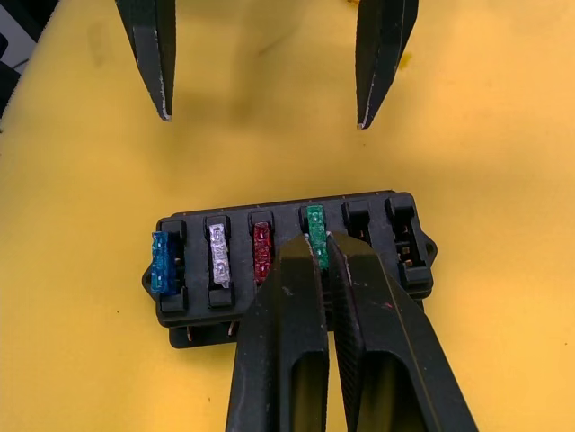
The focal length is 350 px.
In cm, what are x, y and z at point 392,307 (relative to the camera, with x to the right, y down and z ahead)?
(2.0, 1.7, 6.6)

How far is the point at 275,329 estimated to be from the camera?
0.063 meters

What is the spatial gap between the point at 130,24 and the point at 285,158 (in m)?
0.074

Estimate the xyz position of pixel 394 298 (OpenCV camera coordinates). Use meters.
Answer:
(0.021, 0.016, 0.068)

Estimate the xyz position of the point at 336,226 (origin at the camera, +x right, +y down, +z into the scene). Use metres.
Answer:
(0.016, 0.004, 0.118)

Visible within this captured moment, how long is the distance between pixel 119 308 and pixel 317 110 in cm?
11.7

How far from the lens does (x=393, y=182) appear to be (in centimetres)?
14.7

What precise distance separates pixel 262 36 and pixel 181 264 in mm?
123

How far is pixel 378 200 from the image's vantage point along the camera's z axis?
0.390 feet

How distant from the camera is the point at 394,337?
0.199 ft

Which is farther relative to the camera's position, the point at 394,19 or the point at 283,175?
the point at 283,175

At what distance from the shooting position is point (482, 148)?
0.495 ft

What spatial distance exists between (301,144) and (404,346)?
0.109 meters

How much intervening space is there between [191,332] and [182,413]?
0.029 m

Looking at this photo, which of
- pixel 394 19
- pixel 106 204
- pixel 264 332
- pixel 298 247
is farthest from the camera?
pixel 106 204

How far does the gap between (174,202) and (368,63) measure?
3.63 inches

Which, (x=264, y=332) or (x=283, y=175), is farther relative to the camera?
(x=283, y=175)

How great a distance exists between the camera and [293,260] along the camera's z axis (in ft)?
0.250

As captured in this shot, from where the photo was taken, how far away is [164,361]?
127 millimetres

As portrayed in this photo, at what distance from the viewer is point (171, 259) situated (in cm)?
11.2

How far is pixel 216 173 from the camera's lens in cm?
14.9

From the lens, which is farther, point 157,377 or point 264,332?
point 157,377

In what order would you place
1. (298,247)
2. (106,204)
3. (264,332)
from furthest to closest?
(106,204) > (298,247) > (264,332)
